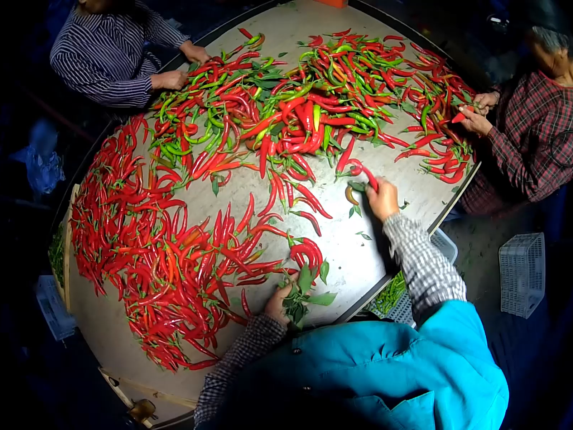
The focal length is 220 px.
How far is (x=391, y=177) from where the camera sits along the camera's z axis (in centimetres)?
57.5

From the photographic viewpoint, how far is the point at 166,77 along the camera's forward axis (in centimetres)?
59.7

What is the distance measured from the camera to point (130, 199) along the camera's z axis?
2.173 feet

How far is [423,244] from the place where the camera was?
0.371 m

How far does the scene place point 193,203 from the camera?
0.637m

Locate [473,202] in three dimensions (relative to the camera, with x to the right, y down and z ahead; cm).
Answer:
(70.2, -4.9, 60.6)

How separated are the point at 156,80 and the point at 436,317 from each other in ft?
3.204

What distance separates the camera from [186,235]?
620 millimetres

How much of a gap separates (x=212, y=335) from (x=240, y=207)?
0.391 meters

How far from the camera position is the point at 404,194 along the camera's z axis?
0.558 m

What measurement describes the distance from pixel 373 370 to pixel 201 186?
0.629 m

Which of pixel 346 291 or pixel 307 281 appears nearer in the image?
pixel 307 281

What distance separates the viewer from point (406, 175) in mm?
568

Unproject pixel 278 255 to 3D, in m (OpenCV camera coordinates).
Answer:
(-0.022, 0.107, 0.586)

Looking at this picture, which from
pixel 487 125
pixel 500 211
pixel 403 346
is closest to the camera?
pixel 403 346

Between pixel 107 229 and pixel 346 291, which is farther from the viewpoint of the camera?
pixel 107 229

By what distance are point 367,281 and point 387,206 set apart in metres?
0.223

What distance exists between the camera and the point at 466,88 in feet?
1.759

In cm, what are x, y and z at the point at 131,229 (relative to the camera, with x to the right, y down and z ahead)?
(-54.1, 4.9, 62.7)

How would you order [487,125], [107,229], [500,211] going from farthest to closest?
[107,229]
[500,211]
[487,125]

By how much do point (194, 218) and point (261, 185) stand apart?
0.229m

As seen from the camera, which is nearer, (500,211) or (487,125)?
(487,125)

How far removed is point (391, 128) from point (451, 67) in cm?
52.2
